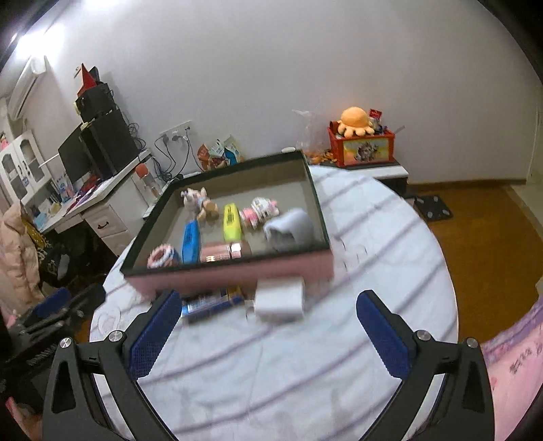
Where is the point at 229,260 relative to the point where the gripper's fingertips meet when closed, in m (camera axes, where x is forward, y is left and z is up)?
(0.082, 0.040, 0.009)

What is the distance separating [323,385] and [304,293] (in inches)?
4.06

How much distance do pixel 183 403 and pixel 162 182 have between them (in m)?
1.41

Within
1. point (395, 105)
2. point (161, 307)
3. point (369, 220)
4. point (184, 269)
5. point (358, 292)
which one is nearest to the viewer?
point (161, 307)

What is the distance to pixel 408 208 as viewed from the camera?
10.54 inches

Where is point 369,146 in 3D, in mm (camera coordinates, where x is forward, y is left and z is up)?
(894, -509, 431)

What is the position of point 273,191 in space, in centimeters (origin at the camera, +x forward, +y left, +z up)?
(38.1, -1.0, 7.6)

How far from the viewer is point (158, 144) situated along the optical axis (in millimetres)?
1161

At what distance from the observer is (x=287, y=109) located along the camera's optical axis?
1.01 meters

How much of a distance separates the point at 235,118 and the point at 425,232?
44.61 inches

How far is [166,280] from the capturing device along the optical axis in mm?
241

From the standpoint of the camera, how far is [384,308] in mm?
84

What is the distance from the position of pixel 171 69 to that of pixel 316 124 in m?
0.91

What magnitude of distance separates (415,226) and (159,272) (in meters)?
0.34

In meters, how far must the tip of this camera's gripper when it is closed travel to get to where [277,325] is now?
0.10

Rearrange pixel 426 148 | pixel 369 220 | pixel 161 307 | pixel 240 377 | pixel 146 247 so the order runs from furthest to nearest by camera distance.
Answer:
1. pixel 426 148
2. pixel 146 247
3. pixel 369 220
4. pixel 240 377
5. pixel 161 307

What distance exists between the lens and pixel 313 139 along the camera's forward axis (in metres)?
1.06

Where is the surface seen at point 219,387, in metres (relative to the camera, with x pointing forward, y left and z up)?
(0.161, 0.048, -0.153)

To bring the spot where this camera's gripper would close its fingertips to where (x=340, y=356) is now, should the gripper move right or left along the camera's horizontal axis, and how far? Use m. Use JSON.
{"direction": "right", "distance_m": 0.066}

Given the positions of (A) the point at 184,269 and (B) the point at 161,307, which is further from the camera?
(A) the point at 184,269

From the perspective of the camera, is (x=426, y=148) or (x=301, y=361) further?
(x=426, y=148)

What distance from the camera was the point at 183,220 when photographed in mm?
388

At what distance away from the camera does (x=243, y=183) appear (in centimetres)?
40.5

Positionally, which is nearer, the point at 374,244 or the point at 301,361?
the point at 301,361

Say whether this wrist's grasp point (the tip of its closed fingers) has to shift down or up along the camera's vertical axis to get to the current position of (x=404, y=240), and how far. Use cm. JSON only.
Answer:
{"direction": "up", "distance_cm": 2.6}

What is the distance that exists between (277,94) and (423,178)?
1.18 metres

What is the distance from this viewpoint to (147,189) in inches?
42.86
